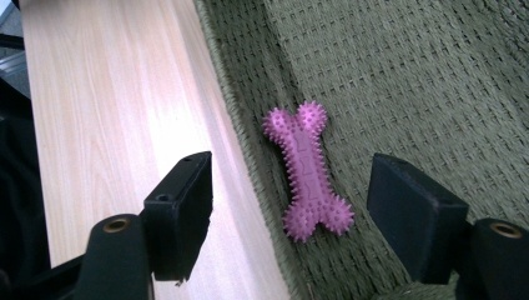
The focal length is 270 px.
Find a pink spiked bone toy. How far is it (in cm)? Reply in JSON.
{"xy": [318, 206], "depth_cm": 21.7}
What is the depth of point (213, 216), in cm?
26.2
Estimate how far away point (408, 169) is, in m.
0.085
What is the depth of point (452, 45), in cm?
26.2
